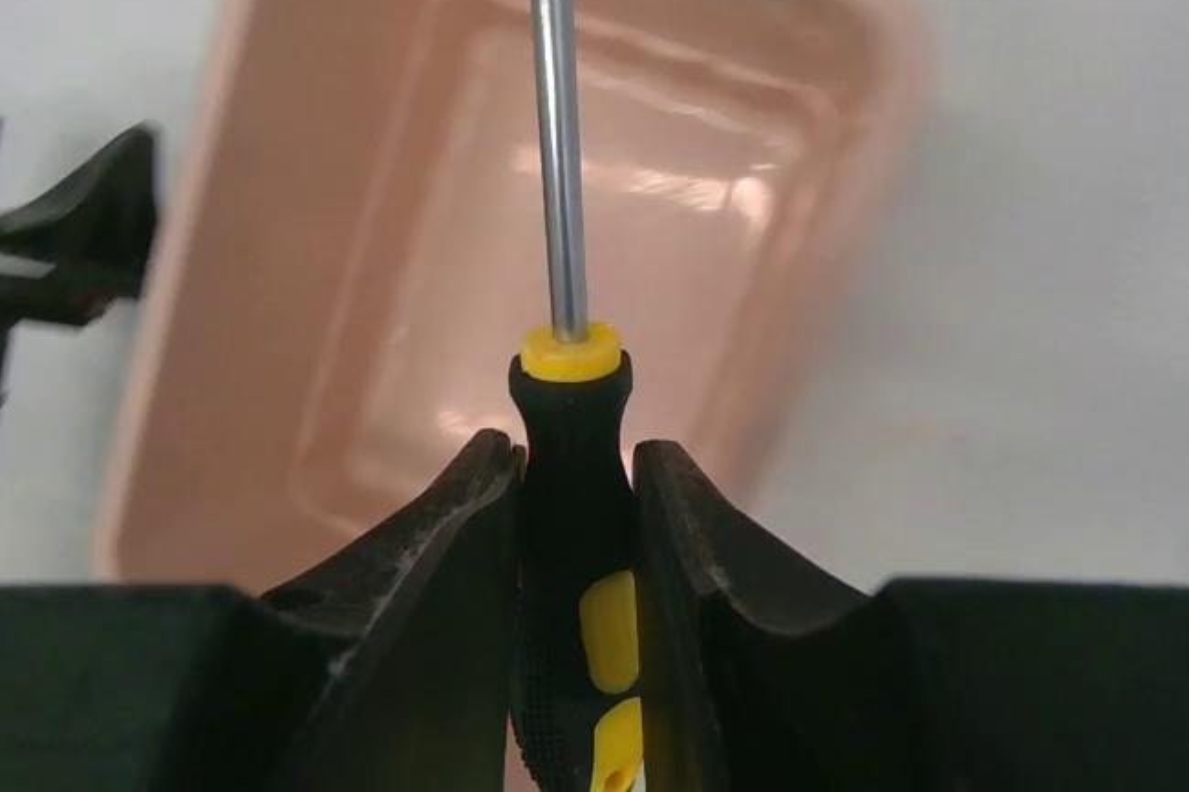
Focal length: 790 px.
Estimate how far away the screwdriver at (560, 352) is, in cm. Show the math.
Real size ≈ 1.7 cm
Edge pixels: (520, 354), (624, 351)
Apparent size = √((624 − 520)² + (354 − 351)²) = 104 px
Distance from the camera = focal length × real size ÷ apparent size = 790 × 1.7 ÷ 104 = 12.9 cm
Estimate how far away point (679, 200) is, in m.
0.357
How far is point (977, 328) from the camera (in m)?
0.348
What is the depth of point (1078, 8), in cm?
32.2
